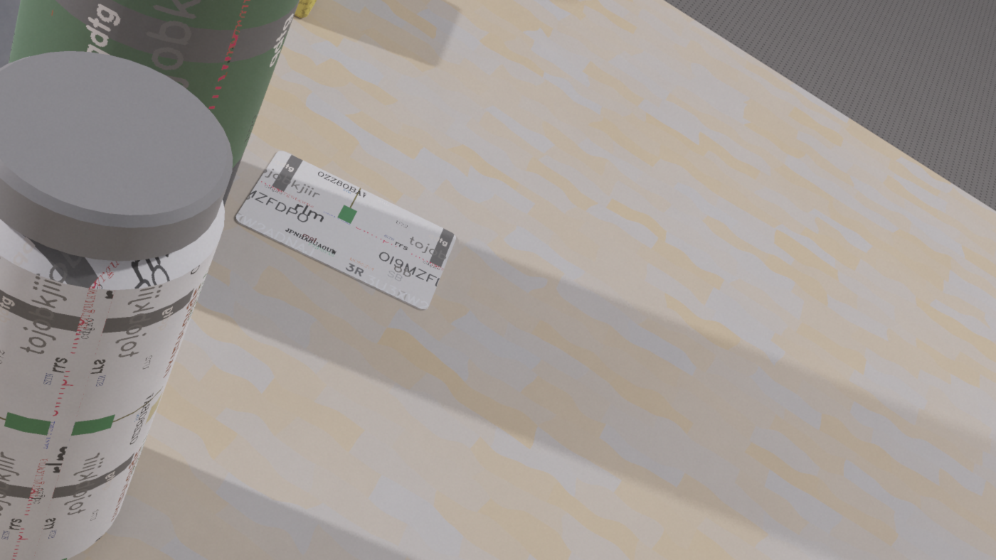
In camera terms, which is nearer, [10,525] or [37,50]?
[10,525]

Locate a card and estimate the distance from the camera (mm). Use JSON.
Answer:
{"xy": [348, 229], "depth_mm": 539}

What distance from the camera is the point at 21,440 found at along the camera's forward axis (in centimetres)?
33.1

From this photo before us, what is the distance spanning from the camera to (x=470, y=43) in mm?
680

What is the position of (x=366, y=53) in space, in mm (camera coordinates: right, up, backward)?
(-65, 112, -635)

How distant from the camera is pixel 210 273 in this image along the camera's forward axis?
492 millimetres

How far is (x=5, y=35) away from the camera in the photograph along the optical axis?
21.07 inches

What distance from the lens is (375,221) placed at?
0.55 meters

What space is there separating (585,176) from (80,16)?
0.29m

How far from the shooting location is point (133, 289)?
0.30 m

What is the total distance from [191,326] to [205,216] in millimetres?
175

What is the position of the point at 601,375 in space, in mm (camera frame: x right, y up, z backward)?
(44, -40, -542)

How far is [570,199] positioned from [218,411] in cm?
23.3

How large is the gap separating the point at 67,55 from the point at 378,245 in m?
0.23

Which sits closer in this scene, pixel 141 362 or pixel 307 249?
pixel 141 362

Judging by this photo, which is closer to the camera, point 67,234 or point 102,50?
point 67,234

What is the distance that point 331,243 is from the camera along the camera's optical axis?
529 millimetres

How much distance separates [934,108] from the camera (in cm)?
258.3
